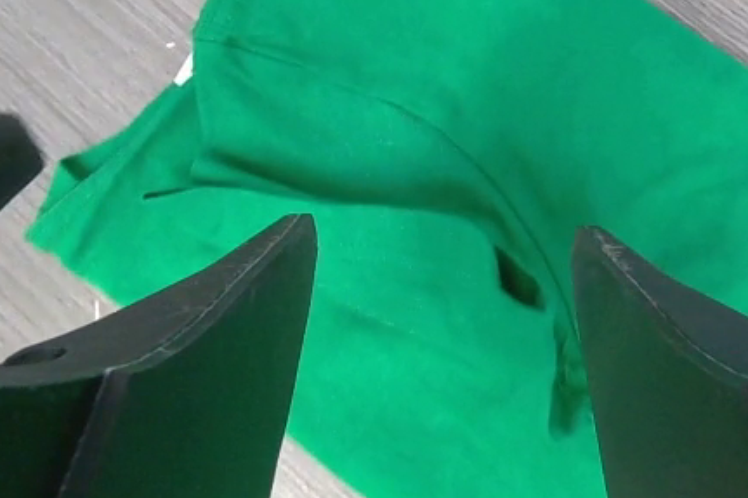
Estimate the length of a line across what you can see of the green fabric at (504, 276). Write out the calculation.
True size ≈ 20.9 cm
Edge pixels: (358, 492), (677, 21)
Apparent size = √((677 − 358)² + (492 − 21)²) = 569 px
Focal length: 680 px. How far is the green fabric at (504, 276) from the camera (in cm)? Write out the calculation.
Depth = focal length × true size ÷ apparent size = 680 × 20.9 ÷ 569 = 25.0 cm
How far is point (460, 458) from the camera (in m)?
0.25
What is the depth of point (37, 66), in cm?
29.1
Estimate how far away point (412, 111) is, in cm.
24.8
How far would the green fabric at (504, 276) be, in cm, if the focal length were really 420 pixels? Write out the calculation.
Depth = focal length × true size ÷ apparent size = 420 × 20.9 ÷ 569 = 15.4 cm
